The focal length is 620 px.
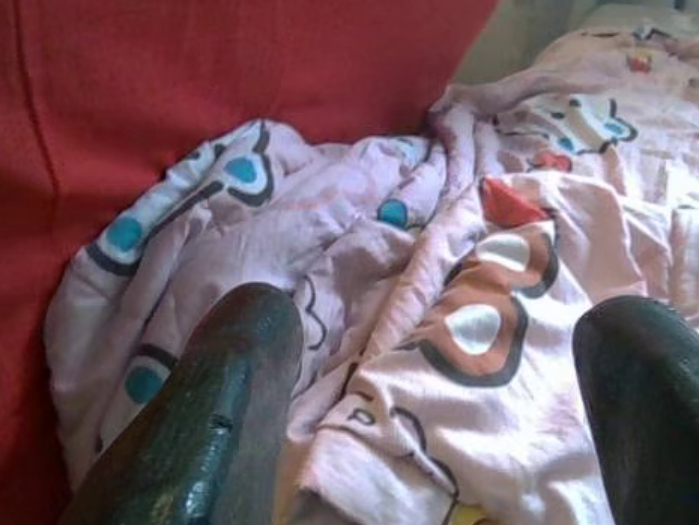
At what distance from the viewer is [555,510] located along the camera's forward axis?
1.066ft

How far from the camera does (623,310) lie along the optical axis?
0.284ft

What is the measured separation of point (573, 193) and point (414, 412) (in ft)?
0.90

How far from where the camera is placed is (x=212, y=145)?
0.48m

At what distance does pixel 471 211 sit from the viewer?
1.558 ft

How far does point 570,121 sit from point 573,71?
6.51 inches

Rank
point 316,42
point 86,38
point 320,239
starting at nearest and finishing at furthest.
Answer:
1. point 86,38
2. point 320,239
3. point 316,42

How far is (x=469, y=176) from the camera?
1.875ft

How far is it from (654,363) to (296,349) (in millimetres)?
58

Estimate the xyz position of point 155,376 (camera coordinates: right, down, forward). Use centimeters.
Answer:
(-12.7, 7.5, 40.1)

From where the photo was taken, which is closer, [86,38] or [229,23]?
[86,38]

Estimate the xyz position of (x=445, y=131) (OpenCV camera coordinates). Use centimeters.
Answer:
(11.0, -14.8, 68.5)

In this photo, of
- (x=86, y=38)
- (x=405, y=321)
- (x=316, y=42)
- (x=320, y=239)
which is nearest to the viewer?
(x=86, y=38)

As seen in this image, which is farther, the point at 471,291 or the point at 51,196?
the point at 471,291

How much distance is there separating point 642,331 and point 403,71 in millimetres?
628

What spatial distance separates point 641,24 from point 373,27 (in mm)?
849

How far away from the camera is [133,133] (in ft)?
1.28

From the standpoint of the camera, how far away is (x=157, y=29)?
1.160 feet

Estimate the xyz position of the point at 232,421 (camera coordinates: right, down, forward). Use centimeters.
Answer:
(-1.3, 1.8, 6.7)

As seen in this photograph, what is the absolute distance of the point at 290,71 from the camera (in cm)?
50.8

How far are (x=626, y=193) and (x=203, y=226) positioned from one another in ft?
1.46

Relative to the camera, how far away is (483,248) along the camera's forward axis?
436mm

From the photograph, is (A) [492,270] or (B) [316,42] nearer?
(A) [492,270]
